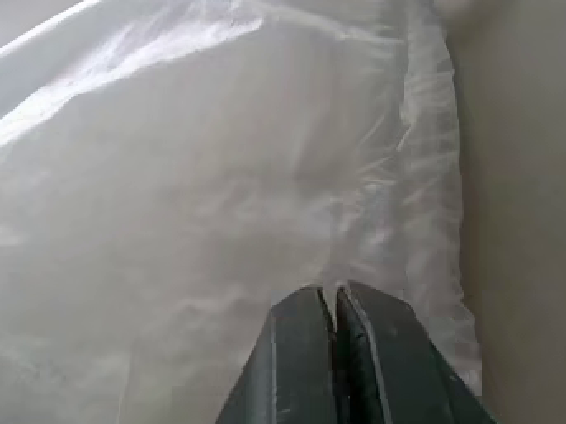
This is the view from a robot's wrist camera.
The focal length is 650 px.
**Question:** Estimate the distance between the camera and the spot at pixel (141, 391).
1. 7.2cm
2. 3.2cm
3. 4.8cm
4. 10.8cm
**Answer:** 4

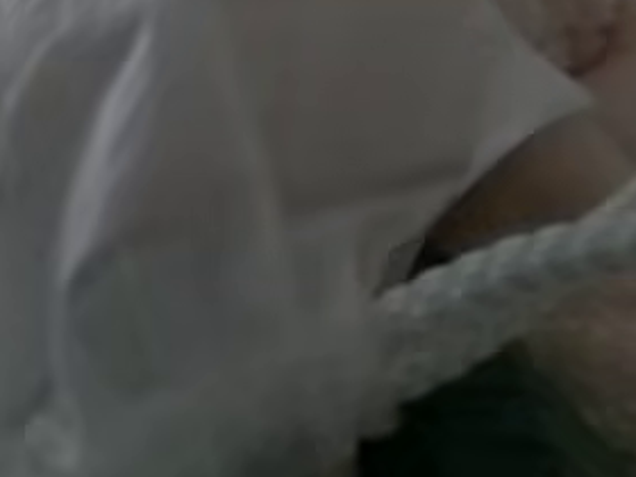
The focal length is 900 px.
**Question:** Estimate the distance between the camera and the spot at pixel (632, 364).
1. 3.5cm
2. 7.6cm
**Answer:** 2

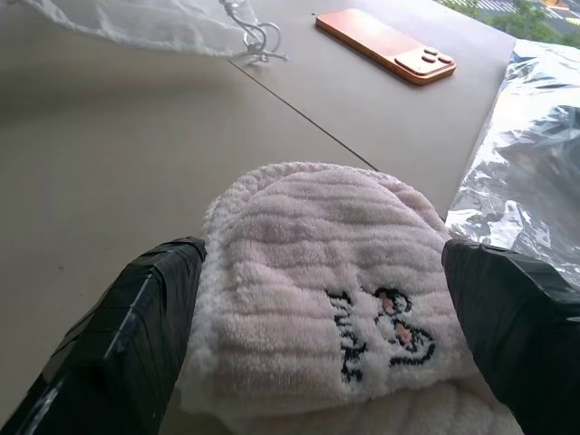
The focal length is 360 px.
**Question:** Estimate the distance between the camera and the spot at pixel (501, 111).
1. 29.7cm
2. 60.1cm
**Answer:** 1

